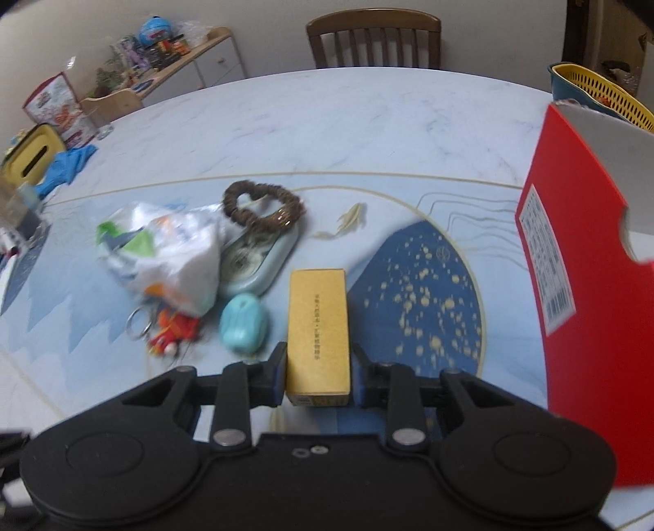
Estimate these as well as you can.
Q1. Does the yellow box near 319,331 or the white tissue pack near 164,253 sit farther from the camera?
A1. the white tissue pack

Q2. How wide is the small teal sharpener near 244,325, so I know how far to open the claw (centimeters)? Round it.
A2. 3 centimeters

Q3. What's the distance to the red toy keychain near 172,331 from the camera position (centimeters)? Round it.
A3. 21 centimeters

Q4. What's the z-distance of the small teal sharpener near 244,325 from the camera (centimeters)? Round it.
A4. 19 centimeters

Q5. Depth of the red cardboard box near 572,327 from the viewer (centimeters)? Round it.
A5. 13 centimeters

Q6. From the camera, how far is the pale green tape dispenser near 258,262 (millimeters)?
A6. 221 millimeters

